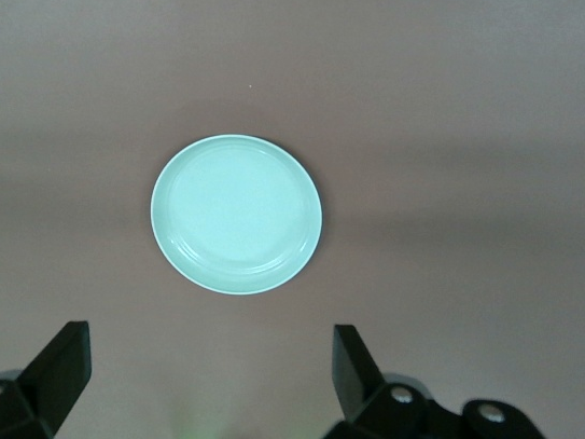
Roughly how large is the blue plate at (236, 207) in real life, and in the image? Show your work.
Real size ≈ 19.8 cm
Edge pixels: (151, 214), (321, 214)
Size in the image = 321 - 151 = 170 px
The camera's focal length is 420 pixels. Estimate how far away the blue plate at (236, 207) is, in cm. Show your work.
Depth = focal length * real size / size in the image = 420 * 19.8 / 170 = 48.9 cm
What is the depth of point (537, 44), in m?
0.415
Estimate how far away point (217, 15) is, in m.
0.439
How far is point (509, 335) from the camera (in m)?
0.514
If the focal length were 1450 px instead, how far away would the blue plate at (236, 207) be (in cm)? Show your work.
Depth = focal length * real size / size in the image = 1450 * 19.8 / 170 = 168.9 cm
